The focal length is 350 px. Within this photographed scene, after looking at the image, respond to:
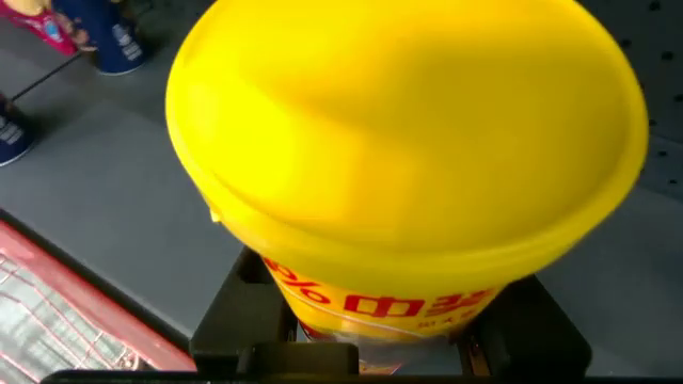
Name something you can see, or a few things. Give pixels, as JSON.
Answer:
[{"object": "lid", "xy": [406, 139]}]

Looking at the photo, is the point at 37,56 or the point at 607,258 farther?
the point at 37,56

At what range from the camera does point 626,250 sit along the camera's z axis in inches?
10.98

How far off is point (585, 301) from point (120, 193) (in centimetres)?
38.4

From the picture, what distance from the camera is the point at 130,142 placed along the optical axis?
13.26 inches

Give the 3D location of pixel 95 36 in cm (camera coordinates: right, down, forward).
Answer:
(-24.4, -15.7, 34.2)

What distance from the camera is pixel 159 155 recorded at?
0.328 metres

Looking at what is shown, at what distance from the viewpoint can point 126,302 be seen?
0.255m

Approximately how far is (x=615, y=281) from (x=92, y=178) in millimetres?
441

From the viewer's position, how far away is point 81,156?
326 mm

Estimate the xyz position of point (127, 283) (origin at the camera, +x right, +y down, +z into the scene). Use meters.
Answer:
(-0.160, 0.066, 0.260)

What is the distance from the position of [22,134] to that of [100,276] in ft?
0.558

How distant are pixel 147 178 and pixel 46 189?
86 millimetres

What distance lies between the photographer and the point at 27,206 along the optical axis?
29.5 centimetres

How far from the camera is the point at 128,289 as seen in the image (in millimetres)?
257

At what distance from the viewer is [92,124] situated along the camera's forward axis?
0.348 m

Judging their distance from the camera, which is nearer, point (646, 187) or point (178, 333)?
point (178, 333)

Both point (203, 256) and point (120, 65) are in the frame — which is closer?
point (203, 256)
